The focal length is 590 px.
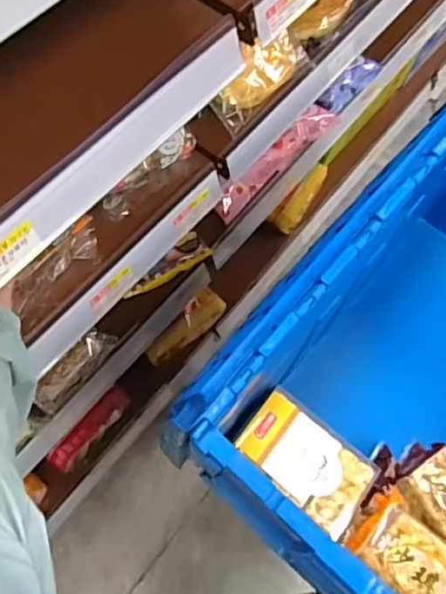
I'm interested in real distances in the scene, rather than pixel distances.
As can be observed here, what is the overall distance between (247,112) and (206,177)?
0.326 ft

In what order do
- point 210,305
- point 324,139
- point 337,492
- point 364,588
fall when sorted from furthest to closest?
point 210,305 > point 324,139 > point 337,492 > point 364,588

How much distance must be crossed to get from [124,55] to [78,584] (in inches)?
44.16

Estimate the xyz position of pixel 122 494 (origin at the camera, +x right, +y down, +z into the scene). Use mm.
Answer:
(-225, 422, 1319)

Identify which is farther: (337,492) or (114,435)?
(114,435)

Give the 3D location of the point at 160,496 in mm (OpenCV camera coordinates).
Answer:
(-144, 422, 1321)

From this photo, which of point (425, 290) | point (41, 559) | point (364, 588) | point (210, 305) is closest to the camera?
point (41, 559)

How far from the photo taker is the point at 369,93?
120.0 centimetres

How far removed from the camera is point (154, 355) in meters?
1.200

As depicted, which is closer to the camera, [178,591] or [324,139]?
[324,139]

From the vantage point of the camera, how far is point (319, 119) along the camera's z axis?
1.098 metres

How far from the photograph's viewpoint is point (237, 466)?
51.3 cm

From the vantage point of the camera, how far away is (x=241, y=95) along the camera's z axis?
0.720 meters

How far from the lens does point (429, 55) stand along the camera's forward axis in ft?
5.136

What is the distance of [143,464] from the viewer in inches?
52.34

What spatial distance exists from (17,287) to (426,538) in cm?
46.7

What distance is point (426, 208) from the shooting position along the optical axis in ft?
3.303

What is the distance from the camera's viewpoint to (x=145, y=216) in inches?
27.42

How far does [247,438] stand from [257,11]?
1.426 ft

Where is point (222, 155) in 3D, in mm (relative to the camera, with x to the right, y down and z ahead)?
(-2, -180, 730)

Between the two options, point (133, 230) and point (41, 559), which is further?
point (133, 230)

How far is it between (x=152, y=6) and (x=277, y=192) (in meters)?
0.577

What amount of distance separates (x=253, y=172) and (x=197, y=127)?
319 millimetres
